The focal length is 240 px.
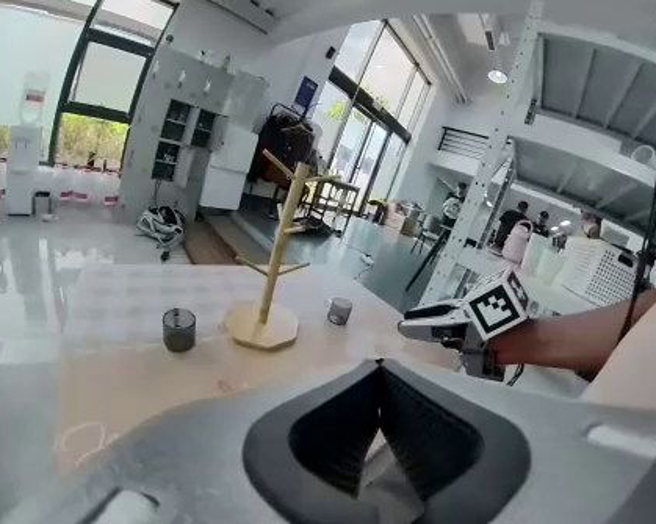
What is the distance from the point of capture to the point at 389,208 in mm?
5770

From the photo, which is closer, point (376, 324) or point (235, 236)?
point (376, 324)

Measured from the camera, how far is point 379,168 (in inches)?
216.36

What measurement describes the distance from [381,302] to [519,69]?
34.64 inches

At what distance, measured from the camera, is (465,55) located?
4097mm

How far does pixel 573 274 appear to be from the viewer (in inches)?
22.96

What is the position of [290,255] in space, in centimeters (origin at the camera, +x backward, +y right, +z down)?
(-226.5, -35.5, -5.8)

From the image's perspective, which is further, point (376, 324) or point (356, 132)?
point (356, 132)

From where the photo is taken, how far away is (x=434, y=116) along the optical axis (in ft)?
17.76

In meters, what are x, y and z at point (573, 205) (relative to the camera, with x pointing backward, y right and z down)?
(-0.719, 1.137, -0.256)

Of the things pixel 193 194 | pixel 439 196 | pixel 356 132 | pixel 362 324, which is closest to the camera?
pixel 362 324

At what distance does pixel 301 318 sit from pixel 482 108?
24.411 feet

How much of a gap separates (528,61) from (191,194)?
3.12 meters

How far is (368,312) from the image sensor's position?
0.68 meters

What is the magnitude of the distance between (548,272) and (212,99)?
317.0 centimetres

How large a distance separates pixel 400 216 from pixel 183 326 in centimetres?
577.2

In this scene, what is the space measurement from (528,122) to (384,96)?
15.434 feet

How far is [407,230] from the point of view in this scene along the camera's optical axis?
548.9 centimetres

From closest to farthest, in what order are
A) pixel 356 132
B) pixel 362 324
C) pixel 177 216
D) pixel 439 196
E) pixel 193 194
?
1. pixel 362 324
2. pixel 177 216
3. pixel 193 194
4. pixel 356 132
5. pixel 439 196

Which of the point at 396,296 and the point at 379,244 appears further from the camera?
the point at 379,244

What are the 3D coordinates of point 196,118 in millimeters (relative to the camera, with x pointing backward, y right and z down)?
(-2097, -1391, -1403)

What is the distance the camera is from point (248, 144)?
2.62 m

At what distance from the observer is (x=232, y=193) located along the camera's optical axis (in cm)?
285.8
